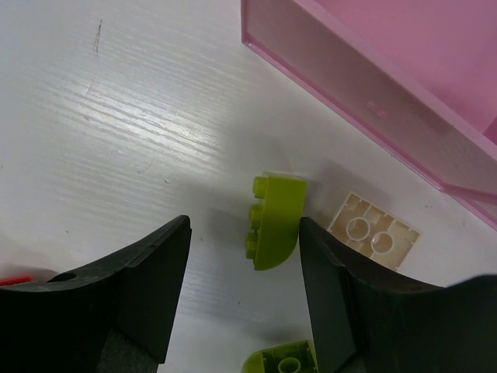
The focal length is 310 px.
Which way to the lime-green brick located at 275,217 from the tool tip, left or right?
A. left B. right
=> B
The large pink bin located at 443,66 is on the left or the right of the end effector?
A. right B. left
=> A
Along the gripper's pointing direction, would the large pink bin located at 443,66 lie beyond a 41 mm advance?
A. No B. Yes
=> B
